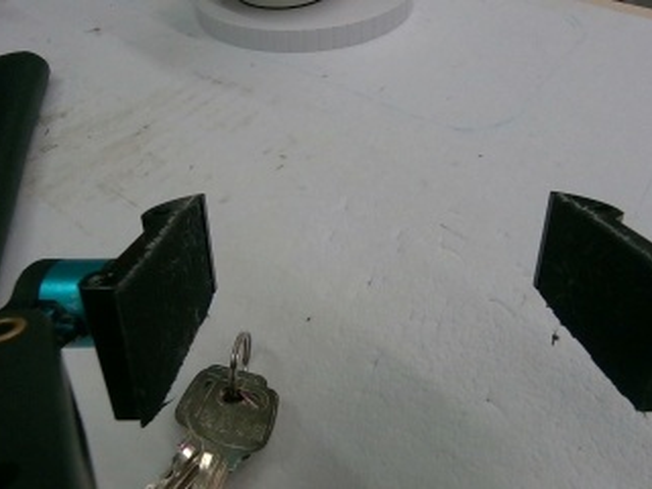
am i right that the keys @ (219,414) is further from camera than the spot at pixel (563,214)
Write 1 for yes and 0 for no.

1

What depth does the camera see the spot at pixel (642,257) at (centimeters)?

7.5 cm

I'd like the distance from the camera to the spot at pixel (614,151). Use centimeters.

20.7 cm

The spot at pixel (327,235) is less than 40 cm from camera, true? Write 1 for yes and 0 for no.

1

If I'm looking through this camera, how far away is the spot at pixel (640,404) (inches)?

3.0 in

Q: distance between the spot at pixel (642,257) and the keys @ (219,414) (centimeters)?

10.9 cm

